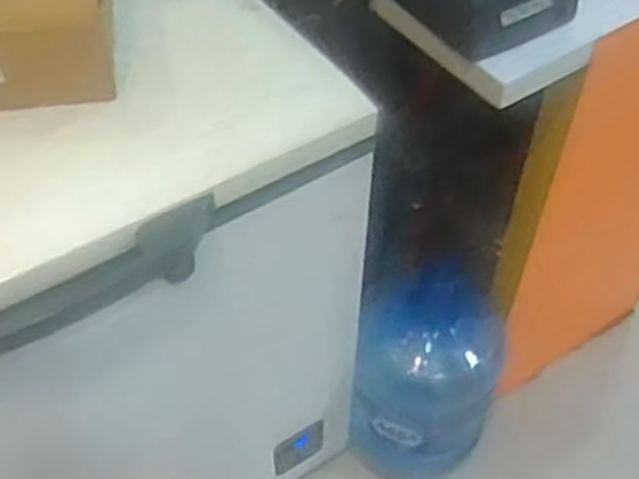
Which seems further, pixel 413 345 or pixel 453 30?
pixel 413 345

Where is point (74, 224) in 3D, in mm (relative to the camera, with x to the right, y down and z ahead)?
(-253, -15, 869)

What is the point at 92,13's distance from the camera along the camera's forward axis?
0.92m

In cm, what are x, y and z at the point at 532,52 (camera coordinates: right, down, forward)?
(25.2, -22.1, 99.3)

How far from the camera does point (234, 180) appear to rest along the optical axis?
2.962 ft

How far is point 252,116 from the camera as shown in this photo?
3.042ft

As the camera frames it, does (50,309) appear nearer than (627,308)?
Yes

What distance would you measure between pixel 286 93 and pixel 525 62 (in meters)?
0.28

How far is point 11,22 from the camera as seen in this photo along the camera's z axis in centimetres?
89.4

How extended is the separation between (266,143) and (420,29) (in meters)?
0.27

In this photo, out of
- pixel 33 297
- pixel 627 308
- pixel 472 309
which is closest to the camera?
pixel 33 297

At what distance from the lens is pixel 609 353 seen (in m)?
1.70

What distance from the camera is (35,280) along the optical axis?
81.6 cm

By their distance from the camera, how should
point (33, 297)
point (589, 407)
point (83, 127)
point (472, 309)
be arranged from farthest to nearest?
point (589, 407) > point (472, 309) > point (83, 127) > point (33, 297)

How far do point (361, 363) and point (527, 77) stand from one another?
649mm

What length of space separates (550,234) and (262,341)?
2.664 feet

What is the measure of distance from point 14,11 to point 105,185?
0.686 feet

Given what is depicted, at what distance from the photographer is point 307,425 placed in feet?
4.88

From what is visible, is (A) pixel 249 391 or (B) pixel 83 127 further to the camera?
(A) pixel 249 391

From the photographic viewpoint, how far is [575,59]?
1.03 meters

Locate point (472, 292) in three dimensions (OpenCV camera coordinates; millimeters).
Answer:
(256, 89, 1392)

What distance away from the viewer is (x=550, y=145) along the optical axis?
46.61 inches

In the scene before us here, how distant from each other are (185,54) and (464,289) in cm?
63.1
